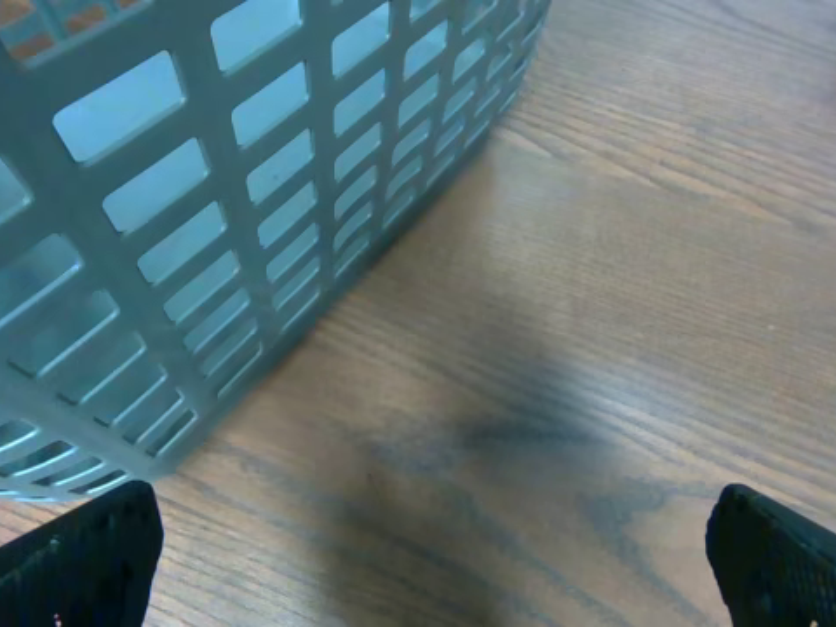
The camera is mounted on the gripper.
(1) How far ahead, along the approach direction, is the grey basket @ <246, 162> from the gripper fingers? Tell me briefly.
Solution: 3 inches more.
(2) What's the sideways correction so the jaws line up with the grey basket @ <246, 162>? Tell me briefly.
Solution: Just about 2 inches to the left.
